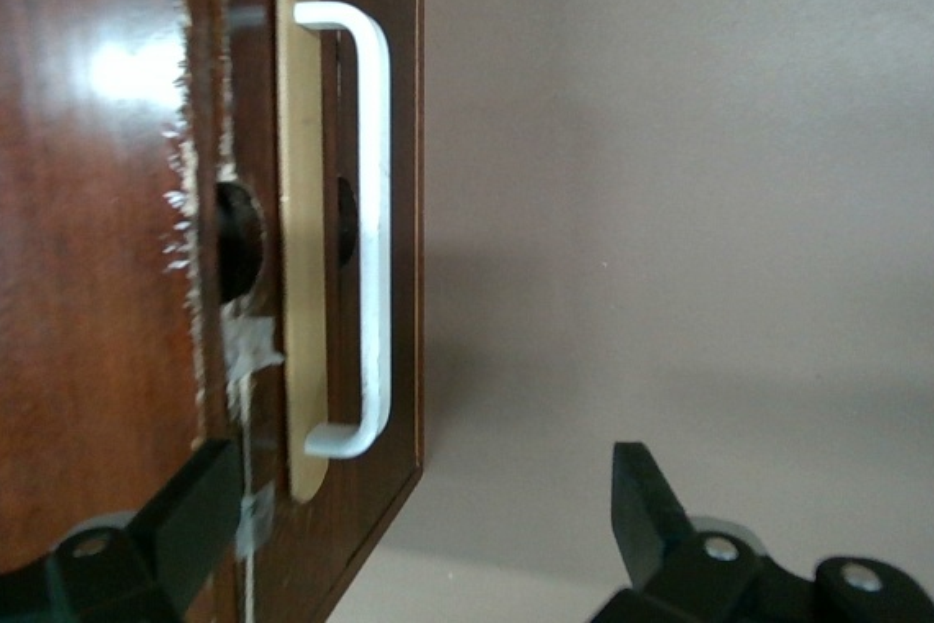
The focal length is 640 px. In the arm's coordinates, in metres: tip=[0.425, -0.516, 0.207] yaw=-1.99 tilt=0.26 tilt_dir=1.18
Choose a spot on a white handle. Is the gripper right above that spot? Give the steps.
White handle: pixel (335, 441)
Where the gripper would land: (542, 307)
Offset right in the picture ≈ -0.056 m
Offset up in the picture ≈ -0.021 m
Picture right, in the arm's axes = (cos(yaw), sin(yaw)) = (cos(-1.99), sin(-1.99)) = (-0.407, -0.913)
Picture up, in the arm's axes = (-sin(yaw), cos(yaw)) = (0.913, -0.407)
Move = offset right × picture right + offset up × picture up = -0.056 × (-0.407, -0.913) + (-0.021) × (0.913, -0.407) = (0.004, 0.060) m
Goal = tip + move = (0.425, -0.516) + (0.004, 0.060) = (0.429, -0.456) m
Length of the move = √(0.004² + 0.060²) = 0.060 m
Lined up (within 0.02 m)? 0.060 ≥ 0.02, so no
